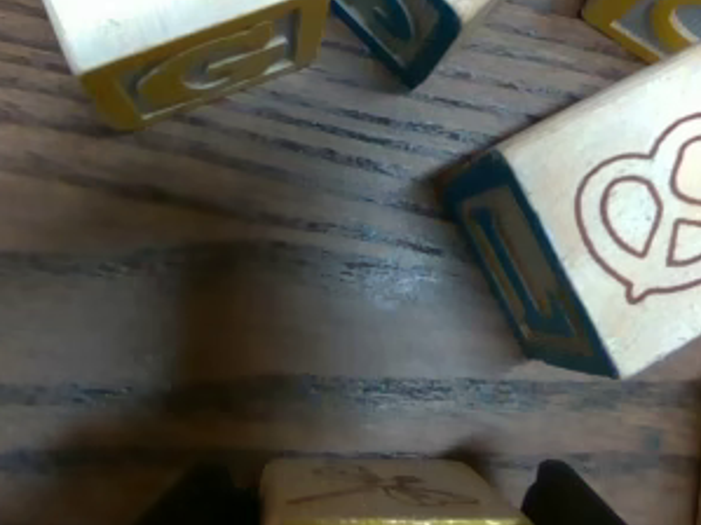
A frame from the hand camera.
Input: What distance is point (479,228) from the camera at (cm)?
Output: The camera's distance to point (479,228) comes out to 10.3 cm.
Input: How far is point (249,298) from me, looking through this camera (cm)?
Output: The camera is separated from point (249,298) by 10.9 cm.
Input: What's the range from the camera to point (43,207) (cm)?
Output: Point (43,207) has a depth from the camera of 10.6 cm.
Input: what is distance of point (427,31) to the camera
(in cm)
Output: Point (427,31) appears at a camera distance of 9.3 cm.
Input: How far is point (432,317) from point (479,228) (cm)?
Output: The distance of point (432,317) from point (479,228) is about 1.6 cm.
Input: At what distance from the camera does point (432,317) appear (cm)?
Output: Point (432,317) lies at roughly 11.2 cm from the camera.
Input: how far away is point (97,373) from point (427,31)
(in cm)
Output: The straight-line distance between point (427,31) and point (97,373) is 6.4 cm.
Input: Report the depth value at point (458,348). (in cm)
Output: Along the camera's viewing axis, point (458,348) is 11.2 cm out.
